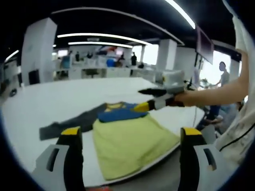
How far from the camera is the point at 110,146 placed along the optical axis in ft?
0.896

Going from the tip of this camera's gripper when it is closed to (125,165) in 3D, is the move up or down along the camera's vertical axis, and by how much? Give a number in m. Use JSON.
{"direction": "down", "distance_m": 0.191}

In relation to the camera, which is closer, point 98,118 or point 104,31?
point 98,118

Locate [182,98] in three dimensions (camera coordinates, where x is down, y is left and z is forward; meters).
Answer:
(0.019, -0.170, 0.242)

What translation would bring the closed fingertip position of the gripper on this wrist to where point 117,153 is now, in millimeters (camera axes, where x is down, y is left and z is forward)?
(169, 46, 126)

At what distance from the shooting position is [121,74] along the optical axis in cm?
269.7

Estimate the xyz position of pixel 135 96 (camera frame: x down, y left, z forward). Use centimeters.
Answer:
(2.6, -4.4, 74.9)

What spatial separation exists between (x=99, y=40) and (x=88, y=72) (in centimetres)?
453.0

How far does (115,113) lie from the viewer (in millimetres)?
477

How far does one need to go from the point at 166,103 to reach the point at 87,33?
552.0 centimetres

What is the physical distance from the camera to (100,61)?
2.360 m

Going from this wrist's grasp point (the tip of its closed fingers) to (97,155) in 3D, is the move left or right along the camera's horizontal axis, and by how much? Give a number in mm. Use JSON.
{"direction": "left", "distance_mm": 118}

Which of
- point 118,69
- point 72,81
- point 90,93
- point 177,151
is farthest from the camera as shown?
point 118,69

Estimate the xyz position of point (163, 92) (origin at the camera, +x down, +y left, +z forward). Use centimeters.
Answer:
(-0.4, -11.9, 29.6)

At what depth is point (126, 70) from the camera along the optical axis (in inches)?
107.29

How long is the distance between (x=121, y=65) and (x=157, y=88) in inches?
101.02

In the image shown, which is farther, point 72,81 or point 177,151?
point 72,81

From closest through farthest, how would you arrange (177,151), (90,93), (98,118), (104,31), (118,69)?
(177,151) → (98,118) → (90,93) → (118,69) → (104,31)

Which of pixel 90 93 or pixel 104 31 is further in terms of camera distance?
pixel 104 31

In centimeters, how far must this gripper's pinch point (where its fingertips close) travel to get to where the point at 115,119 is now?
32.6

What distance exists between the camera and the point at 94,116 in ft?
1.364

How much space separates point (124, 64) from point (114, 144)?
292.5cm

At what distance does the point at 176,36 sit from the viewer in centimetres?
319.3

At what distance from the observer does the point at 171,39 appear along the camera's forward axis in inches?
139.24

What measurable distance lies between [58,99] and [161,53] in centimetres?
493.5

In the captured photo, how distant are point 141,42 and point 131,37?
32.89 inches

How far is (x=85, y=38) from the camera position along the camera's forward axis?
4.880m
